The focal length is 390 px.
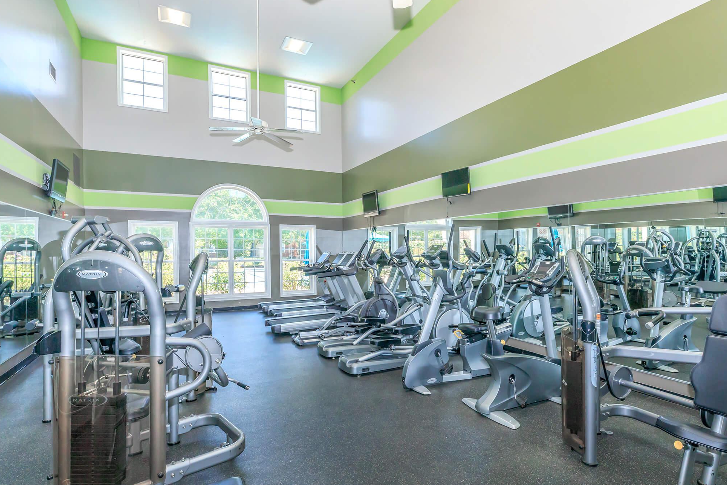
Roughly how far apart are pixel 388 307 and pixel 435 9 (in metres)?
5.14

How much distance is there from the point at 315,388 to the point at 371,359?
0.88 m

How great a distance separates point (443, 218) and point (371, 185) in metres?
2.89

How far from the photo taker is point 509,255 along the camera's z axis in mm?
5254

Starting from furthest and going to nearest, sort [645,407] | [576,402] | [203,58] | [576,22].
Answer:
[203,58] → [576,22] → [645,407] → [576,402]

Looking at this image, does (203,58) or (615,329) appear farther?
(203,58)

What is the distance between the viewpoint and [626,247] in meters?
3.98

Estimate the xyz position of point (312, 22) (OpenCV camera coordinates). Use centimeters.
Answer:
(-95, -415, 771)

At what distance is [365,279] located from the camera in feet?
30.6

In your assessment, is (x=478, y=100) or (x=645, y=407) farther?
(x=478, y=100)

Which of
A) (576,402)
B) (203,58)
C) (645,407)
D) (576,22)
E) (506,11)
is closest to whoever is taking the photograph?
(576,402)

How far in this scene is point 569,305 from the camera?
5.01 metres

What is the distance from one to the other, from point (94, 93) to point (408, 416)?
9272 millimetres

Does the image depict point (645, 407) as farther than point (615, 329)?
No

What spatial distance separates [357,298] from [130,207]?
5.52m

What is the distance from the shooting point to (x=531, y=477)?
2313 mm

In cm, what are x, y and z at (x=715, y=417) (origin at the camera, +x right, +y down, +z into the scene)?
(216, 107, 223)

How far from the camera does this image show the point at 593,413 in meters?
2.40

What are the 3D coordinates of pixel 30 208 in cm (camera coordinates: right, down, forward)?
(-439, -44, 553)

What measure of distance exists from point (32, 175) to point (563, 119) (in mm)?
6914

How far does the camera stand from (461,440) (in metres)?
2.82

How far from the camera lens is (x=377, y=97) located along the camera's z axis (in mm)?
8860

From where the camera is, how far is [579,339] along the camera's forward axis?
2.61 meters
